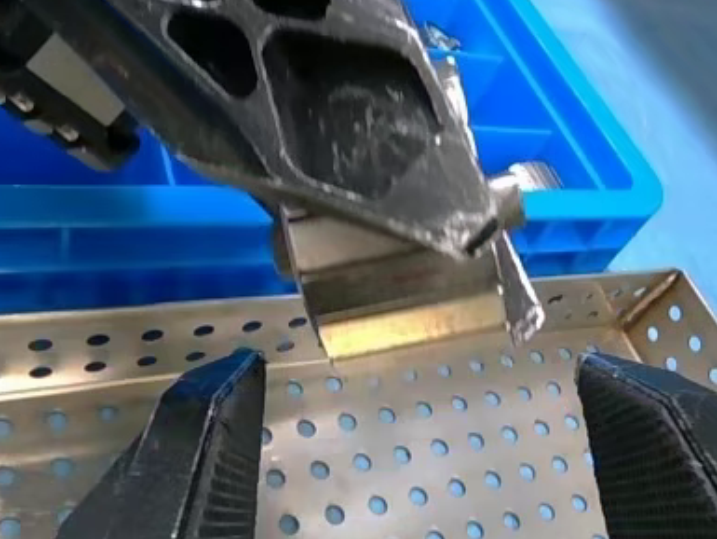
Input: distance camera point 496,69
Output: 34.7 centimetres
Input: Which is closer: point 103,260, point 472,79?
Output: Point 103,260
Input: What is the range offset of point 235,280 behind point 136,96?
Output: 15.4 centimetres
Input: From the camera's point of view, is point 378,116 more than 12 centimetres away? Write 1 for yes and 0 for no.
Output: 0
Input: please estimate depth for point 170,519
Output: 6.4 centimetres
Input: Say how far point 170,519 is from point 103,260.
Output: 14.9 centimetres
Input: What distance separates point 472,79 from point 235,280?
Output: 17.5 centimetres
